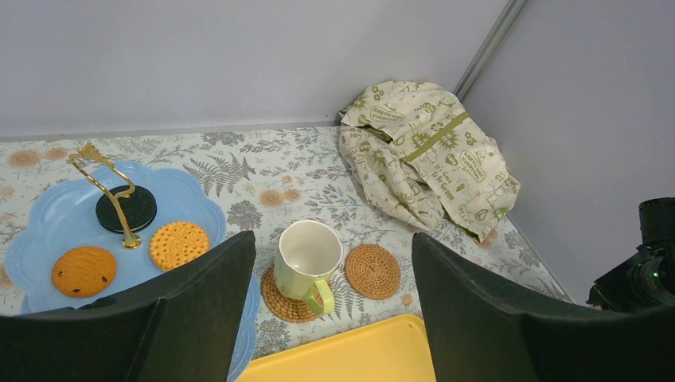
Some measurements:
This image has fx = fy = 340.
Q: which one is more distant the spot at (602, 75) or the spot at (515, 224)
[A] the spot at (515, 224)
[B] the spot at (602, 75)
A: A
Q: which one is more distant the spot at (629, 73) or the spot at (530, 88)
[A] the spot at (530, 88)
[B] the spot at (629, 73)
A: A
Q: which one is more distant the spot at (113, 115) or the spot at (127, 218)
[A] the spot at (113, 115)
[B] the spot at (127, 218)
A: A
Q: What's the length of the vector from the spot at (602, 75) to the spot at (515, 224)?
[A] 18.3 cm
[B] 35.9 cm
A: B
